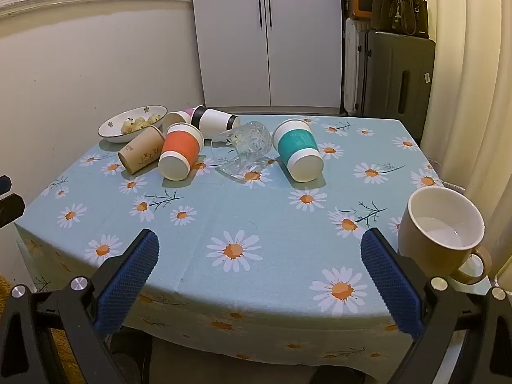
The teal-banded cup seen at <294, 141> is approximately 5.9cm in width.
